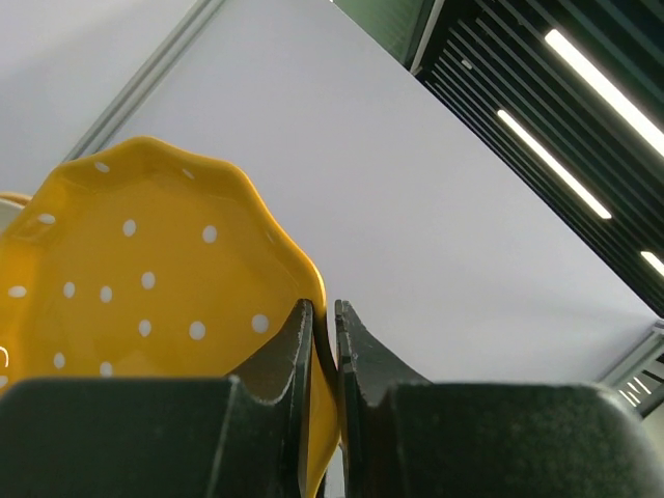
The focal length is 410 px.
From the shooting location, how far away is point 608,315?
75.6 cm

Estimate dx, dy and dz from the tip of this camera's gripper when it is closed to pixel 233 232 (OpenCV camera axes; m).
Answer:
(-0.041, -0.028, 0.024)

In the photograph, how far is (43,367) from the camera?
0.197 metres

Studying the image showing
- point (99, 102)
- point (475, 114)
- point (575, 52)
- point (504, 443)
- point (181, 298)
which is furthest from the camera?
point (475, 114)

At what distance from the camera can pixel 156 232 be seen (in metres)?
0.187

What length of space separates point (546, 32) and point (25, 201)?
121.46 inches

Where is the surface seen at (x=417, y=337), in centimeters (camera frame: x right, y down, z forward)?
(16.0, 16.2, 77.1)

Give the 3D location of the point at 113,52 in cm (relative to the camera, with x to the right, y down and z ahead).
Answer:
(-38.2, -34.9, 69.5)

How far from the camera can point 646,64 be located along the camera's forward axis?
2238 mm

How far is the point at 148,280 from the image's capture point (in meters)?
0.185

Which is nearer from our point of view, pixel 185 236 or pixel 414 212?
pixel 185 236

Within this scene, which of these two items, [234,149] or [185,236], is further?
[234,149]

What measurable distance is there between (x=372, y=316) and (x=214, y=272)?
2.060ft

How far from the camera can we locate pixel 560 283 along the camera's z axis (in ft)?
2.477

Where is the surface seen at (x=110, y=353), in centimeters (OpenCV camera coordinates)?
(-10.5, 4.7, 18.9)

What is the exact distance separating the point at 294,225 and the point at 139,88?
1.321ft

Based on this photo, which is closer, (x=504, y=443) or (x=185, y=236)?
(x=504, y=443)

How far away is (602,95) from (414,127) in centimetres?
247.1

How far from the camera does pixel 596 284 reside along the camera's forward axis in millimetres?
753

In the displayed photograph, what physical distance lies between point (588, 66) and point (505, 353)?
2.530 meters

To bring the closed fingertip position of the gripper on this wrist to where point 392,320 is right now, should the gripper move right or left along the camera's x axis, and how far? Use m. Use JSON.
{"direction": "right", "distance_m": 0.115}

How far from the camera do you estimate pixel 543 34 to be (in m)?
2.581

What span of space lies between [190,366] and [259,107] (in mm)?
700

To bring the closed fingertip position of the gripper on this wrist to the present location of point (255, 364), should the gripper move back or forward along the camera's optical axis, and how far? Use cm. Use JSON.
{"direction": "back", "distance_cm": 6.5}

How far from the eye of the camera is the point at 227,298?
16.7 centimetres

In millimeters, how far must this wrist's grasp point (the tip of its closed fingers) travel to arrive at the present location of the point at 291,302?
16

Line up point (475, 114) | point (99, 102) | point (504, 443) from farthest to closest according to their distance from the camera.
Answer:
point (475, 114) → point (99, 102) → point (504, 443)
